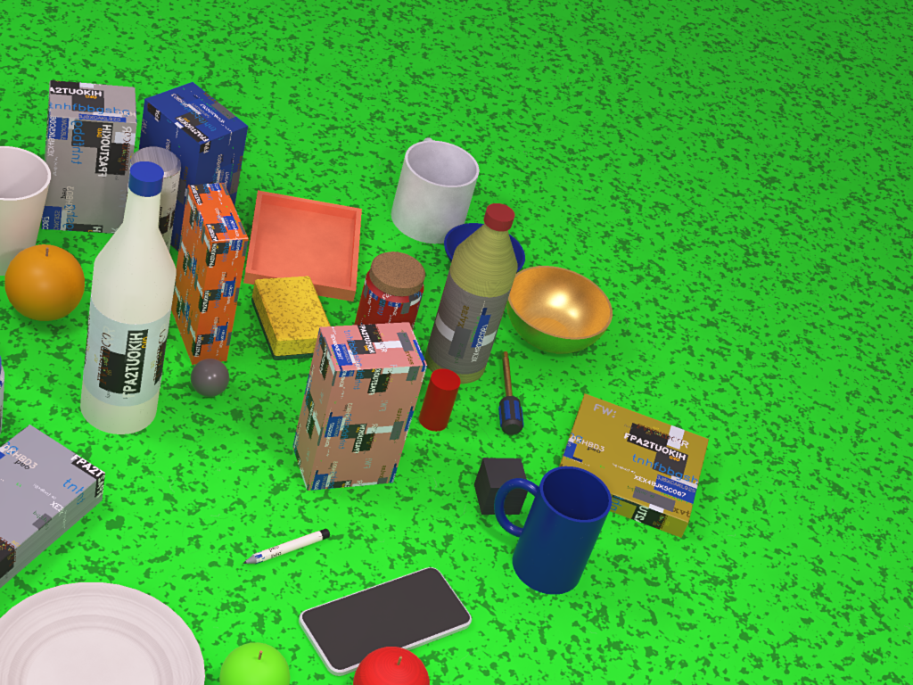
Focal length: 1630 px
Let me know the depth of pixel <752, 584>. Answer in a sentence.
Pixel <752, 584> has a depth from the camera of 5.5 feet.
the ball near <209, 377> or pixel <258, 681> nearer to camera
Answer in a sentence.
Comparing the ball near <209, 377> with pixel <258, 681>, the nearer to the camera is pixel <258, 681>.
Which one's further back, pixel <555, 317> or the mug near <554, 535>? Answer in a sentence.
When pixel <555, 317> and the mug near <554, 535> are compared by camera distance, the farther is pixel <555, 317>.
